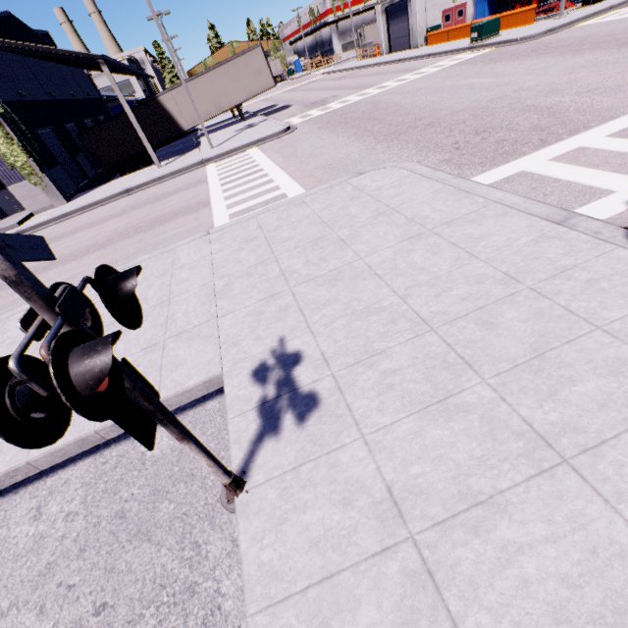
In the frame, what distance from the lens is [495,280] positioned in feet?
12.8

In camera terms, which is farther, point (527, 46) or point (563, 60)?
point (527, 46)

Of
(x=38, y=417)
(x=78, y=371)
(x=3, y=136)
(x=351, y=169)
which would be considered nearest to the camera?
(x=78, y=371)

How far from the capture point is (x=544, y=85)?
10797 millimetres

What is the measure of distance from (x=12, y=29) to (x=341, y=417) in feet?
111

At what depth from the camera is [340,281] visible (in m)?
4.80

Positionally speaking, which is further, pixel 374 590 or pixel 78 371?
pixel 374 590

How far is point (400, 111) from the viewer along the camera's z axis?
45.8 ft

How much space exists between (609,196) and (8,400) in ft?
24.1

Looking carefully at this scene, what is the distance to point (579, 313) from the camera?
10.5 ft

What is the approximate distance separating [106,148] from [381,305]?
1145 inches

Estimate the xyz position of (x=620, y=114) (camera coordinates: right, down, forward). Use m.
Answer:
(7.11, -4.63, 7.29)

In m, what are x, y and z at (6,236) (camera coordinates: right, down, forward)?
(-1.49, -0.37, 1.53)

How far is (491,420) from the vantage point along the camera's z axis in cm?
265

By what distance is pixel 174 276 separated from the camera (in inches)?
259

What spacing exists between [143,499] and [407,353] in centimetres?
332

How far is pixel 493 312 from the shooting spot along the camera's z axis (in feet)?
11.6

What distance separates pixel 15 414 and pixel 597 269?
5083 millimetres

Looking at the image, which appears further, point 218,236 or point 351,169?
point 351,169

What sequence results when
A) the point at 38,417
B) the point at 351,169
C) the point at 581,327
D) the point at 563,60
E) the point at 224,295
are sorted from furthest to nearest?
the point at 563,60 > the point at 351,169 > the point at 224,295 > the point at 581,327 > the point at 38,417

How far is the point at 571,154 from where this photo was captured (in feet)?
21.1

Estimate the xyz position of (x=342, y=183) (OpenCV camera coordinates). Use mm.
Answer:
(744, -3342, 8070)

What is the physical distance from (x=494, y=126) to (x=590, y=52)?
8.54 metres
